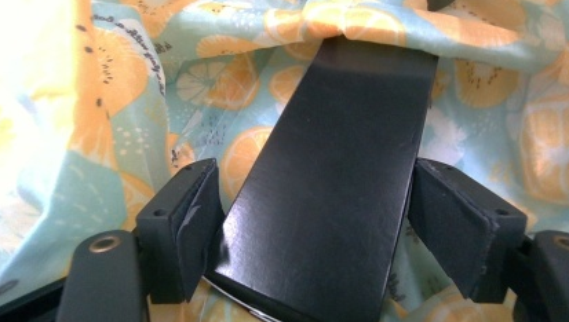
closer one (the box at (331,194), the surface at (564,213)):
box at (331,194)
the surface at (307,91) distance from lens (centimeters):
11.0
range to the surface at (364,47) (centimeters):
12.4
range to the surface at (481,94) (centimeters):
15.5
